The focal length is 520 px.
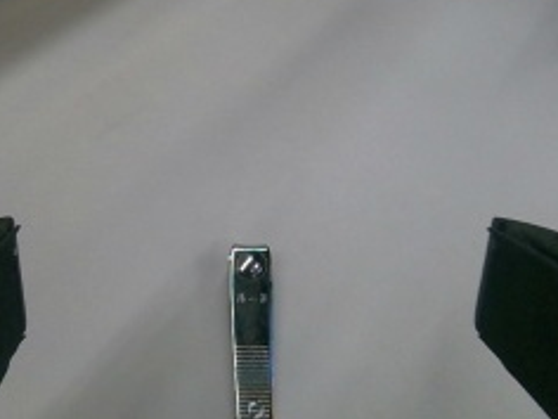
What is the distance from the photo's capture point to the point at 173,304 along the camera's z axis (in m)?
0.150

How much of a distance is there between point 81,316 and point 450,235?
12.4cm

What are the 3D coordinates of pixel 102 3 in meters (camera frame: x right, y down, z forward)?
(-0.076, -0.089, 0.212)

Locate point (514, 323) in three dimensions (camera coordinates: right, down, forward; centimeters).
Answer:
(3.9, 1.9, 9.3)

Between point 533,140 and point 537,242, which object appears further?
point 533,140

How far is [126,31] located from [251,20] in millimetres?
55

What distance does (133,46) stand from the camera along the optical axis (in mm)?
203

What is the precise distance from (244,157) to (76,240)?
6.6cm

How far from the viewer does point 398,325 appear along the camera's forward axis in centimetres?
16.3

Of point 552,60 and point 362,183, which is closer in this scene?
point 362,183

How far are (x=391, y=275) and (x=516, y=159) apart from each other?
0.077 metres

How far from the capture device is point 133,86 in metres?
0.192

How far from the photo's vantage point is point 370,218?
0.595ft

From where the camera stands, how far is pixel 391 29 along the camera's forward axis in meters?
0.238

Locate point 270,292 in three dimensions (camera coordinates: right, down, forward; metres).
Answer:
(-0.003, 0.024, 0.148)

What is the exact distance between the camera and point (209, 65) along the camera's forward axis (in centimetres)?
20.5

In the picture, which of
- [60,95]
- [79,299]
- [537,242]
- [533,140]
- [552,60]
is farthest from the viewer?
[552,60]

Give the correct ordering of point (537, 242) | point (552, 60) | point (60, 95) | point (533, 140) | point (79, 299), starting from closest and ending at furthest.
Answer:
point (537, 242), point (79, 299), point (60, 95), point (533, 140), point (552, 60)

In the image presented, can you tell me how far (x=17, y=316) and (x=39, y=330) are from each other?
58mm

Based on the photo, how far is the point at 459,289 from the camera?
6.85 inches

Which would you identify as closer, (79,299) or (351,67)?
(79,299)

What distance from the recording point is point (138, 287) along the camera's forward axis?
0.493ft

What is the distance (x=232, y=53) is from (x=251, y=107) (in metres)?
0.030
